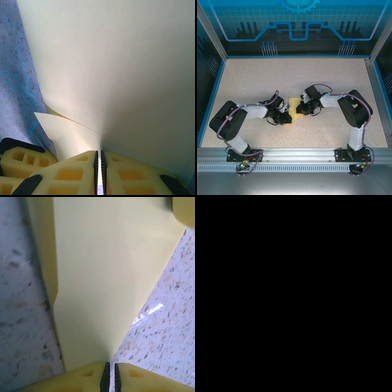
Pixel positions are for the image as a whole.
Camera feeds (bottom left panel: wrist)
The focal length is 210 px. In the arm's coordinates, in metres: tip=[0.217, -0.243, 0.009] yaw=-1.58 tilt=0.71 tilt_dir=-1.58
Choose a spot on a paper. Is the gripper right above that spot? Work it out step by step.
Paper: pixel (107, 261)
Spot straight below the gripper: (107, 369)
Error right in the image ≈ -0.001 m
Error up in the image ≈ 0.051 m
Image right, in the arm's axes = (cos(yaw), sin(yaw)) = (cos(-1.58), sin(-1.58)) = (-0.009, -1.000)
Image up, in the arm's axes = (-sin(yaw), cos(yaw)) = (1.000, -0.009)
Move = error right * image right + error up * image up = -0.001 * (-0.009, -1.000) + 0.051 * (1.000, -0.009) = (0.051, 0.001) m
Goal = tip + move = (0.217, -0.243) + (0.051, 0.001) = (0.268, -0.242) m
Length of the move = sqrt(0.051^2 + 0.001^2) = 0.051 m
Lined up (within 0.02 m)? 0.051 >= 0.02, so no
